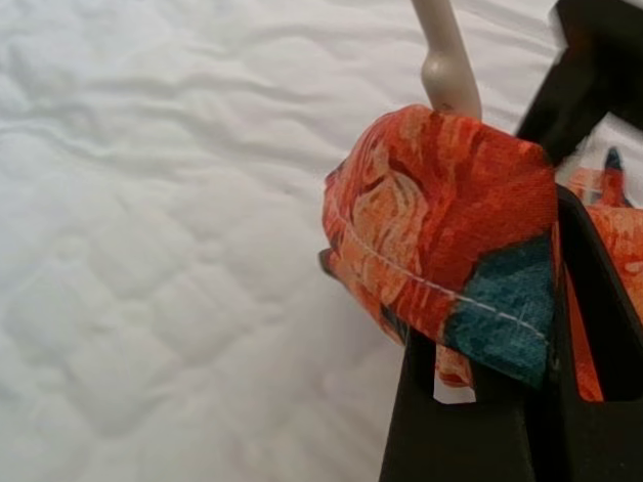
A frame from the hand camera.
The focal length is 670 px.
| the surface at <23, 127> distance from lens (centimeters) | 57 |
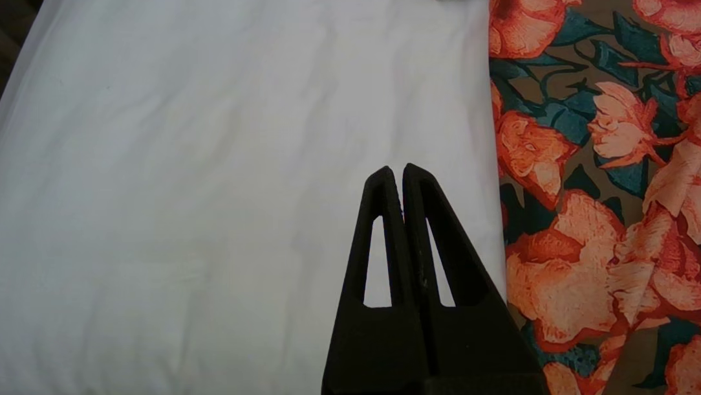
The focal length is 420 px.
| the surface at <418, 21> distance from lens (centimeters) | 36 |
